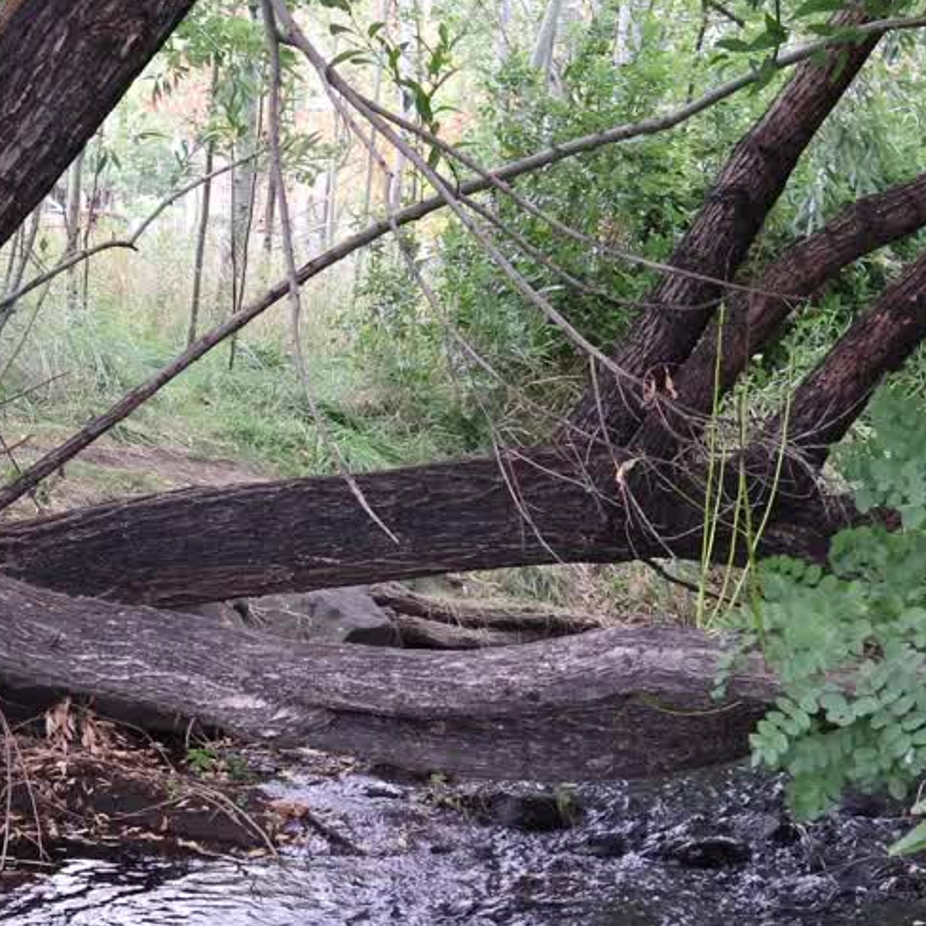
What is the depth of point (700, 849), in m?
5.523
